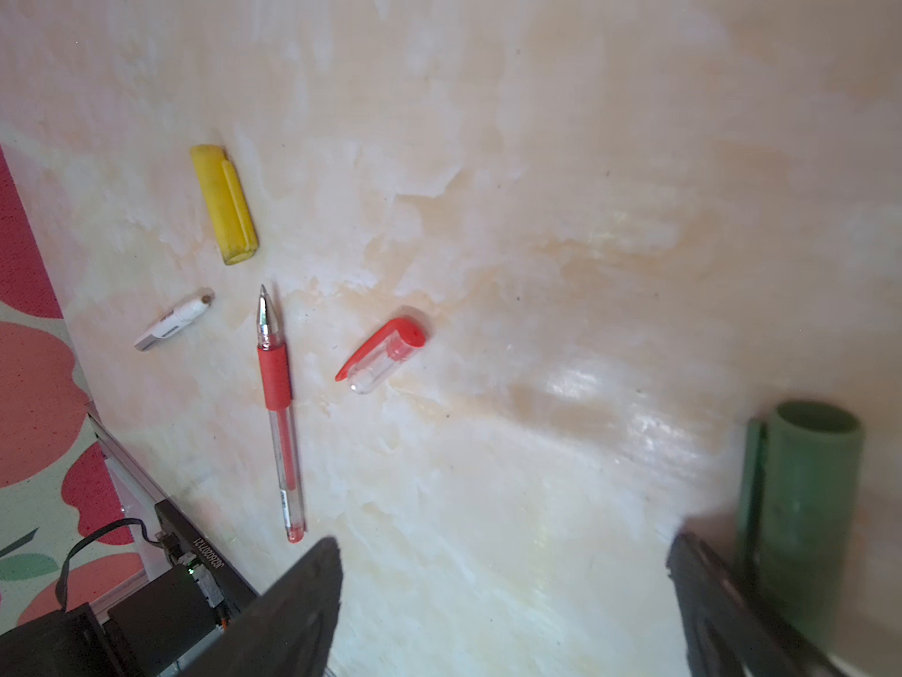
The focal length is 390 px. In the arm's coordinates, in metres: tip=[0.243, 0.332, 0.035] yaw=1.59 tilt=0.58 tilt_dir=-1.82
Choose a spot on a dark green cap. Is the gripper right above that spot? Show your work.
Dark green cap: at (802, 502)
Going straight down, the gripper lands at: (549, 500)
Error right in the picture ≈ 0.054 m
Error up in the picture ≈ 0.030 m
Picture right, in the arm's axes = (cos(yaw), sin(yaw)) = (cos(1.59), sin(1.59)) = (-0.019, 1.000)
Picture up, in the arm's axes = (-sin(yaw), cos(yaw)) = (-1.000, -0.019)
Move = error right × picture right + error up × picture up = 0.054 × (-0.019, 1.000) + 0.030 × (-1.000, -0.019) = (-0.031, 0.053) m
Goal = tip + move = (0.243, 0.332) + (-0.031, 0.053) = (0.212, 0.385) m
Distance to move = √((-0.031)² + 0.053²) = 0.061 m
Lined up (within 0.02 m)? 0.061 ≥ 0.02, so no
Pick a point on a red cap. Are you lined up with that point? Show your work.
Red cap: at (387, 354)
Going straight down, the gripper lands at: (549, 500)
Error right in the picture ≈ -0.057 m
Error up in the picture ≈ 0.033 m
Picture right, in the arm's axes = (cos(yaw), sin(yaw)) = (cos(1.59), sin(1.59)) = (-0.019, 1.000)
Picture up, in the arm's axes = (-sin(yaw), cos(yaw)) = (-1.000, -0.019)
Move = error right × picture right + error up × picture up = -0.057 × (-0.019, 1.000) + 0.033 × (-1.000, -0.019) = (-0.032, -0.058) m
Goal = tip + move = (0.243, 0.332) + (-0.032, -0.058) = (0.211, 0.274) m
Distance to move = √((-0.032)² + (-0.058)²) = 0.066 m
Lined up (within 0.02 m)? 0.066 ≥ 0.02, so no
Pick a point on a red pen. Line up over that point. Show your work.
Red pen: at (279, 412)
Going straight down, the gripper lands at: (549, 500)
Error right in the picture ≈ -0.134 m
Error up in the picture ≈ -0.010 m (as if seen from straight overhead; perspective puts the point's pixel above the landing spot)
Picture right, in the arm's axes = (cos(yaw), sin(yaw)) = (cos(1.59), sin(1.59)) = (-0.019, 1.000)
Picture up, in the arm's axes = (-sin(yaw), cos(yaw)) = (-1.000, -0.019)
Move = error right × picture right + error up × picture up = -0.134 × (-0.019, 1.000) + (-0.010) × (-1.000, -0.019) = (0.013, -0.134) m
Goal = tip + move = (0.243, 0.332) + (0.013, -0.134) = (0.256, 0.198) m
Distance to move = √(0.013² + (-0.134)²) = 0.135 m
Lined up already (within 0.02 m)? 0.135 ≥ 0.02, so no
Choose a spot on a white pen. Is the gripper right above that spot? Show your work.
White pen: at (174, 321)
Going straight down, the gripper lands at: (549, 500)
Error right in the picture ≈ -0.228 m
Error up in the picture ≈ 0.016 m
Picture right, in the arm's axes = (cos(yaw), sin(yaw)) = (cos(1.59), sin(1.59)) = (-0.019, 1.000)
Picture up, in the arm's axes = (-sin(yaw), cos(yaw)) = (-1.000, -0.019)
Move = error right × picture right + error up × picture up = -0.228 × (-0.019, 1.000) + 0.016 × (-1.000, -0.019) = (-0.012, -0.228) m
Goal = tip + move = (0.243, 0.332) + (-0.012, -0.228) = (0.231, 0.104) m
Distance to move = √((-0.012)² + (-0.228)²) = 0.228 m
Lined up (within 0.02 m)? 0.228 ≥ 0.02, so no
